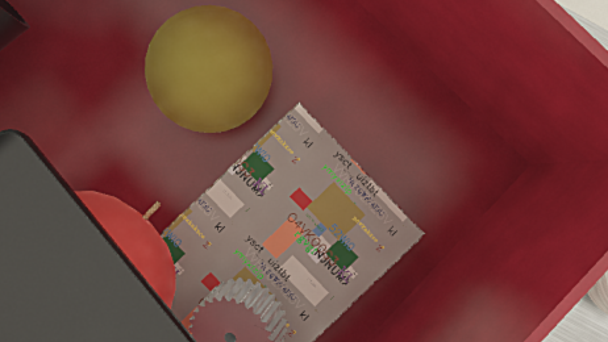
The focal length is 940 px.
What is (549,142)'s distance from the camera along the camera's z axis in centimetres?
45.4

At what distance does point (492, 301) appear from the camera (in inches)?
14.80

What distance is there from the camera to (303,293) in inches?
19.13

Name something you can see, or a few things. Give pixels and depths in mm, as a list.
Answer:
- gear [238, 326]: 452 mm
- phone [55, 304]: 393 mm
- ball [208, 69]: 459 mm

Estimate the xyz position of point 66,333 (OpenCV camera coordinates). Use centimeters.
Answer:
(-9.9, 6.8, 39.2)

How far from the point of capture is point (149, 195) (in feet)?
1.72

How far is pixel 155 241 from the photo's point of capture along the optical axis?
433 millimetres

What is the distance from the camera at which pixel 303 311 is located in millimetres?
486

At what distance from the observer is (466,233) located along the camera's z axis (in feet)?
1.73

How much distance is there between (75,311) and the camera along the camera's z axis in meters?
0.39
